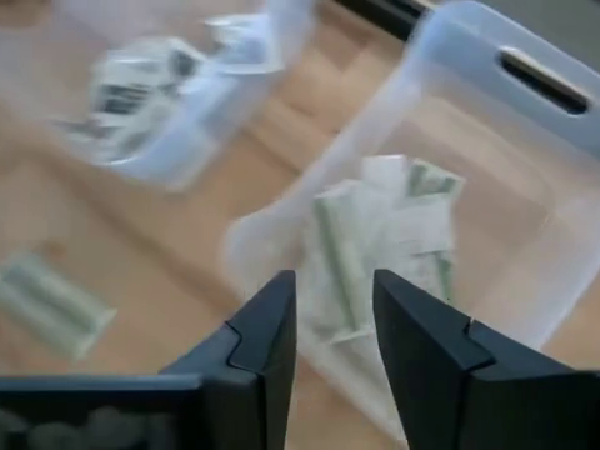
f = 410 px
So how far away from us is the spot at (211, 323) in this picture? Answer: 26 cm
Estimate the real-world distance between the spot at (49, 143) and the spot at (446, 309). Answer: 32 cm
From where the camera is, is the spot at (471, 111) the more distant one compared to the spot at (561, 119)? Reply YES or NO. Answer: YES
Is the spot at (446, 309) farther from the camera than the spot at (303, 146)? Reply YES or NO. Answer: NO
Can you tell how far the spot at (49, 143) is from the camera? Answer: 30 cm
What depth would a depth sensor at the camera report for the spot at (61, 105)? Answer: 31 cm
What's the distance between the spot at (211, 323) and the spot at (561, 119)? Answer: 25 cm
